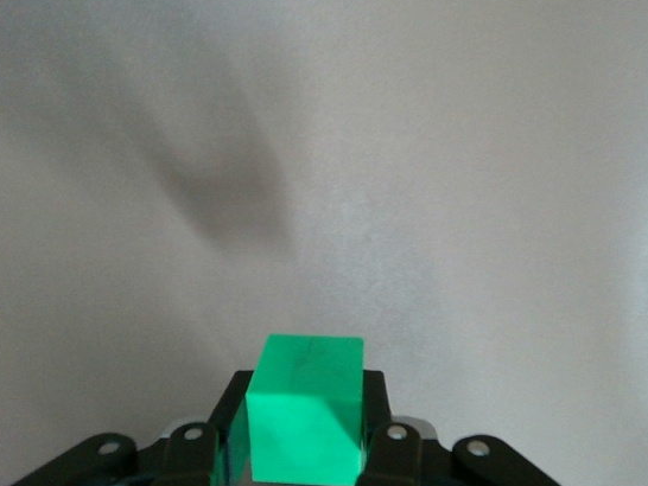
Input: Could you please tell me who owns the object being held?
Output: Sorry, the photo can't show that.
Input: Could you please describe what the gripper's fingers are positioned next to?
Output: The black gripper fingers are on either side of a green block, next to its left and right sides.
Input: Checking: how far is the green cube at pixel [306, 409] from my camera right now?
Output: 0.13 m from the camera.
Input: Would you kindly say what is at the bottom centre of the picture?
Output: It is a green cube-shaped block, held between two black gripper fingers.
Input: Distance, the point at [90, 452] to the green cube at pixel [306, 409]?
Output: About 0.05 m apart.
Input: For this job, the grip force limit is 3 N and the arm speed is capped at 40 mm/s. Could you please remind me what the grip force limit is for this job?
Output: The grip force limit is 3 N.
